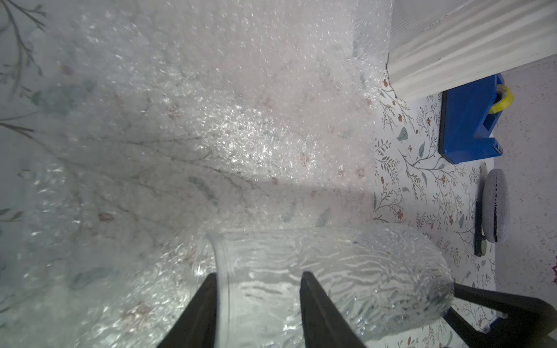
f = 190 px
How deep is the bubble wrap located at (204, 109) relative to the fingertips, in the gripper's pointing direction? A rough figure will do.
9 centimeters
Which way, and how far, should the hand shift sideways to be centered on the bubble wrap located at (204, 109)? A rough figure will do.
5 centimeters to the left
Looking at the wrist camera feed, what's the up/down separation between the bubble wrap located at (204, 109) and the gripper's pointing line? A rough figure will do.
6 centimeters up
